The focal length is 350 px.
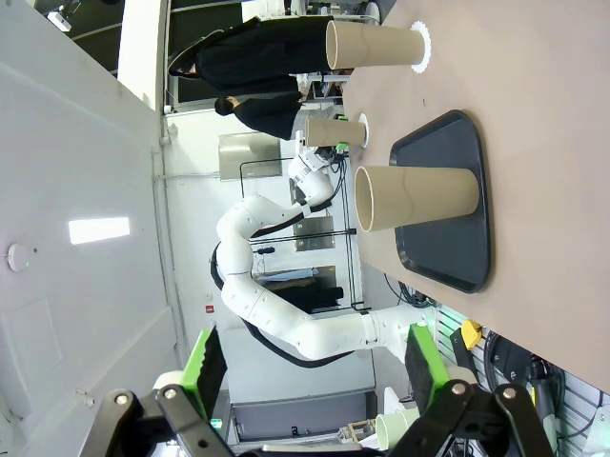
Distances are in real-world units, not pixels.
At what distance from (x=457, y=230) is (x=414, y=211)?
0.129m

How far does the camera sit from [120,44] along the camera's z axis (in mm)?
3886

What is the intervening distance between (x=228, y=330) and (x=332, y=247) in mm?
1747

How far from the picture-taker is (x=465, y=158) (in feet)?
1.476

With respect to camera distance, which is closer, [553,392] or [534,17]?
[534,17]

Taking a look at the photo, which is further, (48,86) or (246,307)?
(48,86)

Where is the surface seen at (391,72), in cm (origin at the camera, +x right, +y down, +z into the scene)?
(18.1, -34.9, 67.1)

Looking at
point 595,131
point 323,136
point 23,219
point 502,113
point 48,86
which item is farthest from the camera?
point 48,86

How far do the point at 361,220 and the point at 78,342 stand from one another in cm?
262.2

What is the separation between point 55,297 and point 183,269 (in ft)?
8.478

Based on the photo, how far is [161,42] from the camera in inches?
163.07

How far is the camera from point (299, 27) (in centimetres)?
215.7

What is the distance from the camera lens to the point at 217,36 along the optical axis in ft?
7.422

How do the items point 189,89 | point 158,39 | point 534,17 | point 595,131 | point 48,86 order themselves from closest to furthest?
point 595,131, point 534,17, point 48,86, point 158,39, point 189,89

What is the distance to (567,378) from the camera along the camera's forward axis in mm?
405

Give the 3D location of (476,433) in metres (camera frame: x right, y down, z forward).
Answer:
(0.053, 0.061, 0.087)

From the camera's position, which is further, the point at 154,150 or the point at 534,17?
the point at 154,150

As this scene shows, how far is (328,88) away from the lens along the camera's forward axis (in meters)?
3.543

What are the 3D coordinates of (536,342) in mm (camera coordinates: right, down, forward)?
(266, 123, 328)

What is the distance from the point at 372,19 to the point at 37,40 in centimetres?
264.0

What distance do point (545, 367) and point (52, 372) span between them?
2.575 meters

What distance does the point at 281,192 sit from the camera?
15.050 ft

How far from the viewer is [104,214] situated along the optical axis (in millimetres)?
2831
